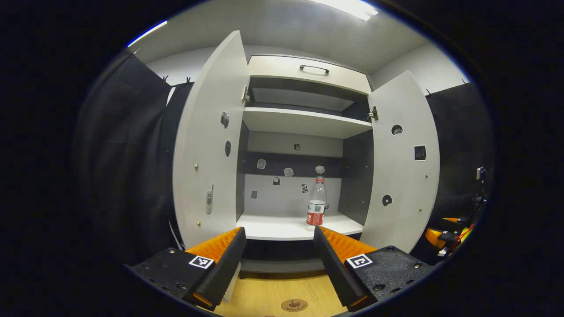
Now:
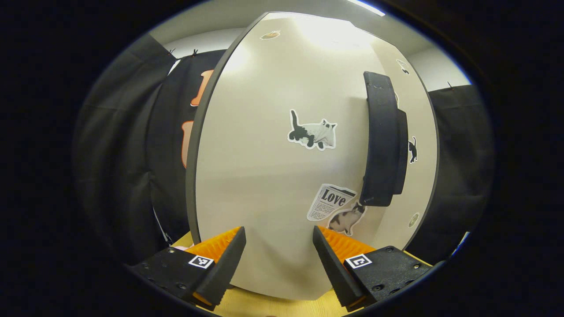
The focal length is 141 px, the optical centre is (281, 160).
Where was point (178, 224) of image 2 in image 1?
hidden
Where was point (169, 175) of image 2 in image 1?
hidden
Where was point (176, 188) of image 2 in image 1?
hidden
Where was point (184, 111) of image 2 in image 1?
hidden
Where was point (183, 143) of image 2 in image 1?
hidden
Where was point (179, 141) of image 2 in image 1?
hidden
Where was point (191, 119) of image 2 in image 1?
hidden
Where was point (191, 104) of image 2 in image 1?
hidden
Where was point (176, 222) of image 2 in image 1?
hidden
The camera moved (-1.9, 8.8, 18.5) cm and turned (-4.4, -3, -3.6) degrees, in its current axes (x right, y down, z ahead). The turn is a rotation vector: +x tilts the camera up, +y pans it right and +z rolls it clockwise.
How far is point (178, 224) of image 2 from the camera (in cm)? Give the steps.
Match in image 1: hidden, so can't triangulate
Depth by eye ≈ 61.9 cm
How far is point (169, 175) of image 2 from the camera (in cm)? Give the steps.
Match in image 1: hidden, so can't triangulate
Depth by eye ≈ 60.6 cm
